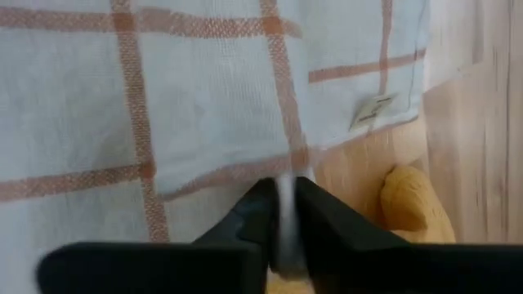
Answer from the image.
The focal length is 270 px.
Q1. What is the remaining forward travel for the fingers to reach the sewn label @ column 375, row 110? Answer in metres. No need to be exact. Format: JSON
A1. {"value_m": 0.09}

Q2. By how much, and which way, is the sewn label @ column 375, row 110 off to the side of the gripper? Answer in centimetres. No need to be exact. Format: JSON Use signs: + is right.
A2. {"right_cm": 7}

